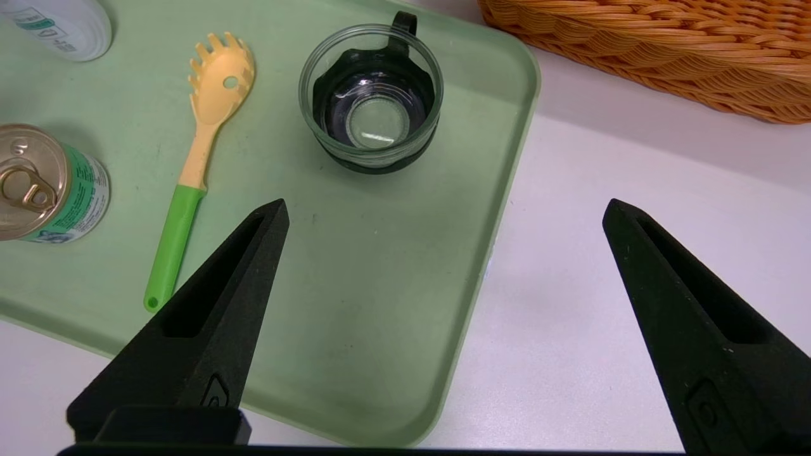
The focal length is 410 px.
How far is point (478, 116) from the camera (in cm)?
26.7
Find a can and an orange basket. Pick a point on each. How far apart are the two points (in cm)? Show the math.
Can: at (54, 182), depth ≈ 22.4 cm
Orange basket: at (716, 51), depth ≈ 18.5 cm
Difference in the image plane ≈ 33.9 cm
Depth difference = 22.4 − 18.5 = 3.9 cm
Straight-line distance = √(difference in the image plane² + depth difference²) = √(33.9² + 3.9²) = 34.1 cm
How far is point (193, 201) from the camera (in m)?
0.25
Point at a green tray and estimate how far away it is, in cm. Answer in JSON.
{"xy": [393, 235], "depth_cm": 25.4}
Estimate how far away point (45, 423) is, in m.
0.24
